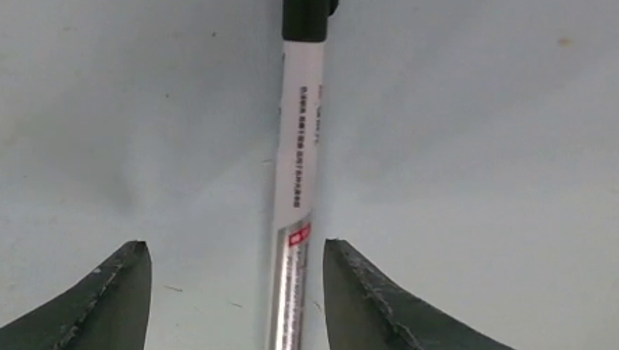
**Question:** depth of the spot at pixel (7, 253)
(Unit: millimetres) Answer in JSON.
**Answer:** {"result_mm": 154}

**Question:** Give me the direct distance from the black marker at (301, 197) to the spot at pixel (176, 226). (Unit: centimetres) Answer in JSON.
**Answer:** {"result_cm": 3.4}

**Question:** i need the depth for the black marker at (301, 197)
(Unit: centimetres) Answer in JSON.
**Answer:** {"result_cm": 16.3}

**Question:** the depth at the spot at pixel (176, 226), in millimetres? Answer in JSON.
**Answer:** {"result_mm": 160}

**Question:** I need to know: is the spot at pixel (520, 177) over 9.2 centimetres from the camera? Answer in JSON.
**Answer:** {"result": true}

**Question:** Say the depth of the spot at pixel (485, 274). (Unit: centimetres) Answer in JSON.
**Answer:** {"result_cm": 18.0}

